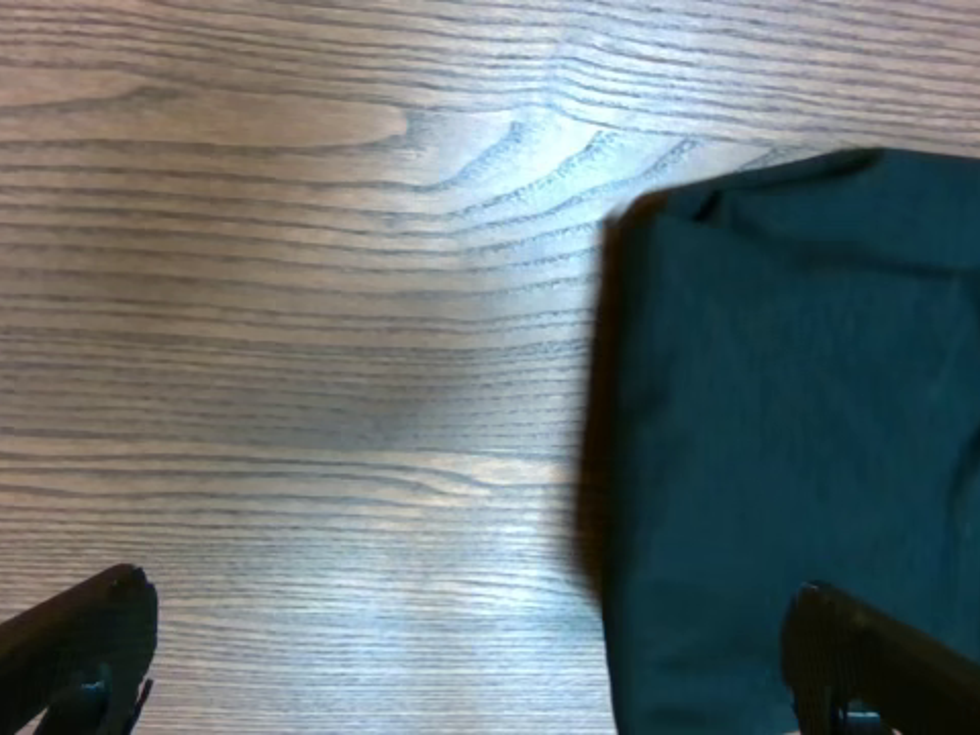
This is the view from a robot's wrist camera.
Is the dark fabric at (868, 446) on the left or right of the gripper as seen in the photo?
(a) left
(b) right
b
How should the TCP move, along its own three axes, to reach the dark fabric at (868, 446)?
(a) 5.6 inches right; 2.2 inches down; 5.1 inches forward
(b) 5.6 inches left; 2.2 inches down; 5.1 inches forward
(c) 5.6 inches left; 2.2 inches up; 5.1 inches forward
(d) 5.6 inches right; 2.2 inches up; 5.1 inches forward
a
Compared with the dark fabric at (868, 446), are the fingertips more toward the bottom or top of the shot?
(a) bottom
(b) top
a
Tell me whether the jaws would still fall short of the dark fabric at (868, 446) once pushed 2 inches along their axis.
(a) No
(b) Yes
b
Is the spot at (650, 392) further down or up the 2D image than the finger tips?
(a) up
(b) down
a
